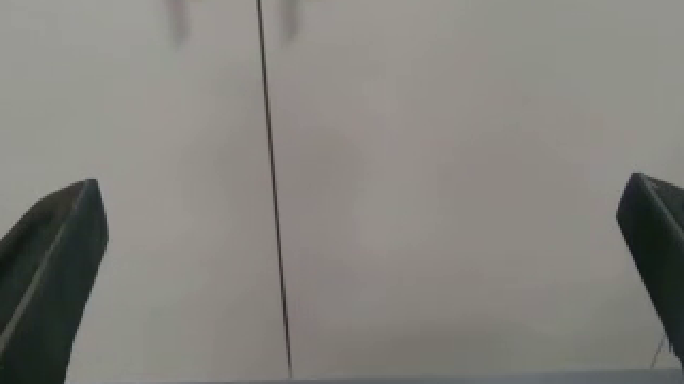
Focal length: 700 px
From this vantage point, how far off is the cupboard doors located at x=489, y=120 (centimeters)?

58.0cm

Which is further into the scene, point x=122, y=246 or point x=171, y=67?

point x=122, y=246

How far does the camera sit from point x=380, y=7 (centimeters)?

51.4cm

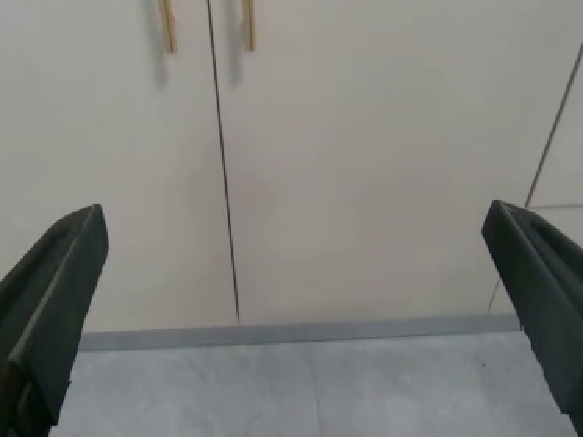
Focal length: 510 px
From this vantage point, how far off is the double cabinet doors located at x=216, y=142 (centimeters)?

61.5cm

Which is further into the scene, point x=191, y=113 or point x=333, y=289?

point x=333, y=289

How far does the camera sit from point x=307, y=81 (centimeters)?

58.3cm

